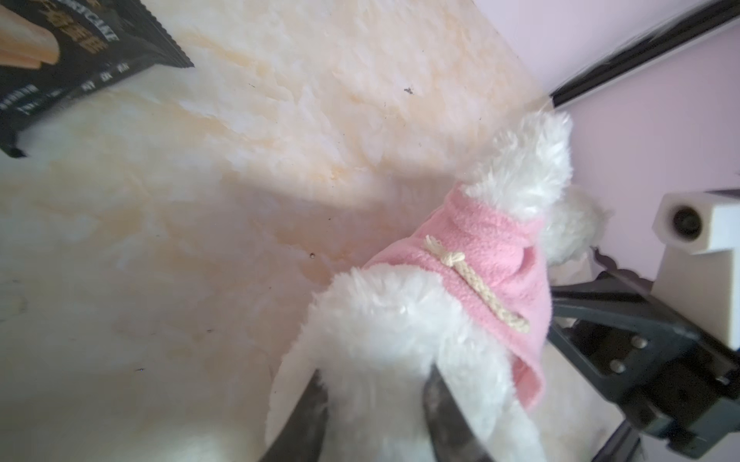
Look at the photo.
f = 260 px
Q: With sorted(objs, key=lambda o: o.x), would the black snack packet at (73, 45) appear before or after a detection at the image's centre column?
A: before
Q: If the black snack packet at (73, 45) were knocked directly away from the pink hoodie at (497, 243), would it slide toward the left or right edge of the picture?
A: left
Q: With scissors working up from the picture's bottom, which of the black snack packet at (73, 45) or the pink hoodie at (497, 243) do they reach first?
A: the pink hoodie
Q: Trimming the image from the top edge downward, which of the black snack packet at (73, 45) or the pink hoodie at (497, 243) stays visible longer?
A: the pink hoodie
